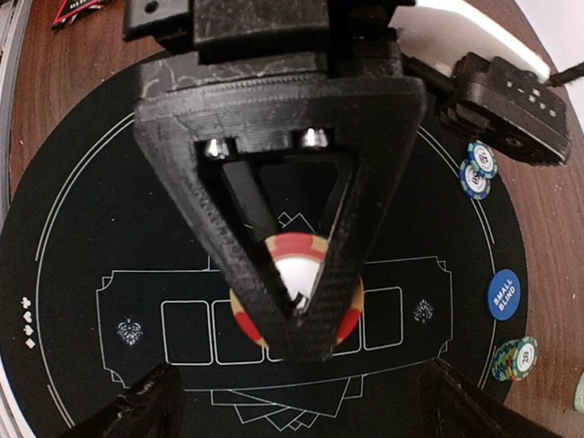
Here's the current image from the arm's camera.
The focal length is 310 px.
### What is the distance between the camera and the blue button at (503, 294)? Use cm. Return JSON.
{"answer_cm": 23.8}

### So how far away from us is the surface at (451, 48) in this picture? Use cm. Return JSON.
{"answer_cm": 8.9}

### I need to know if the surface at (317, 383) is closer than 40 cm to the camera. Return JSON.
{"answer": true}

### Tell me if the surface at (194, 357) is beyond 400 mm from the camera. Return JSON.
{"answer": false}

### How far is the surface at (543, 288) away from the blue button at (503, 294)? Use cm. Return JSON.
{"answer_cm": 8.1}

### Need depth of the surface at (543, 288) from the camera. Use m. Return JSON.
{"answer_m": 0.257}

